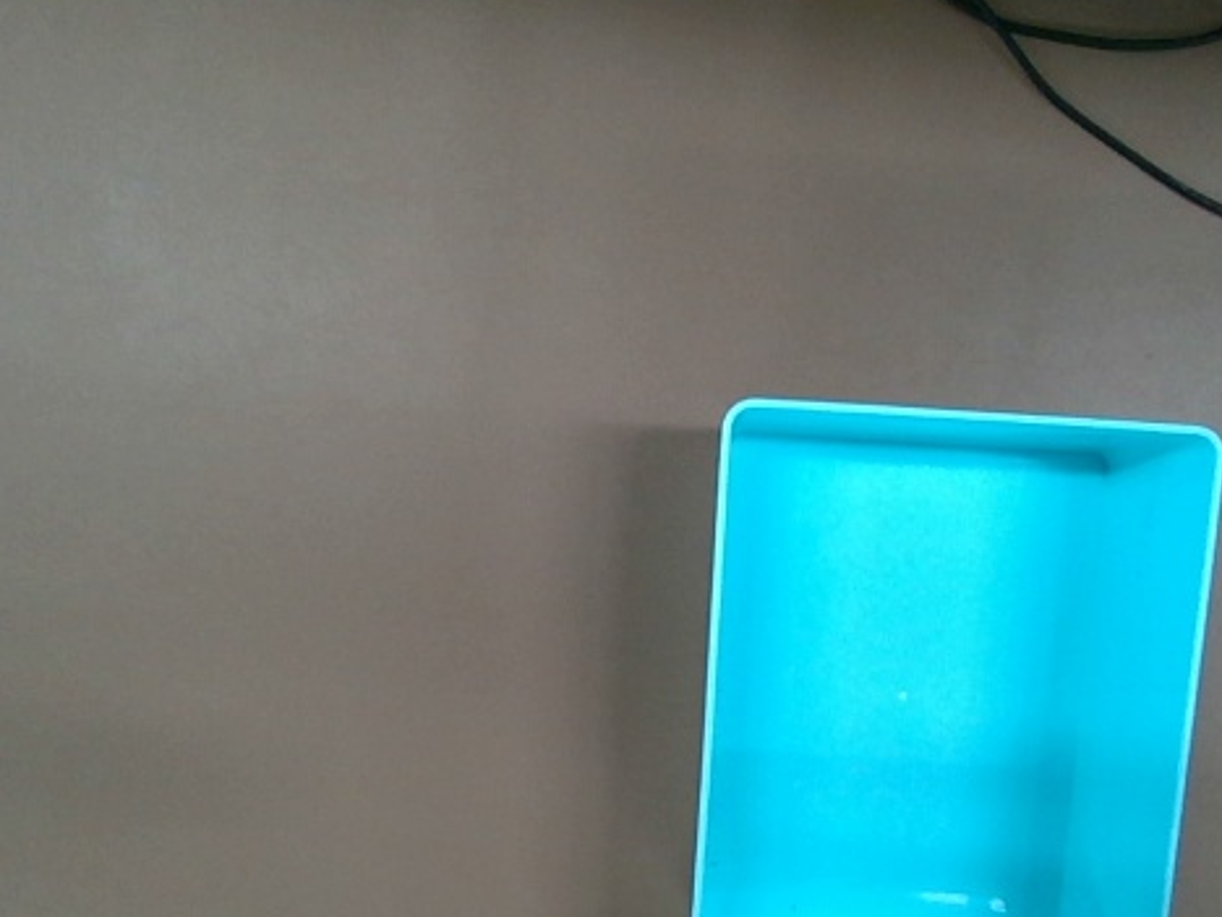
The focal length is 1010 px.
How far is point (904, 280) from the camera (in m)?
0.56
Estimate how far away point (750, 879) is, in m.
0.60
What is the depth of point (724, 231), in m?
0.56
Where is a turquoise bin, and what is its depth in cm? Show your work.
Pixel: (962, 596)
Edge pixels: (707, 717), (1189, 748)
Apparent size = √((1189 − 707)² + (748 − 717)²) = 483 px
Real size ≈ 25.2 cm
Distance from the camera = focal length × real size ÷ apparent size = 1010 × 25.2 ÷ 483 = 52.7 cm
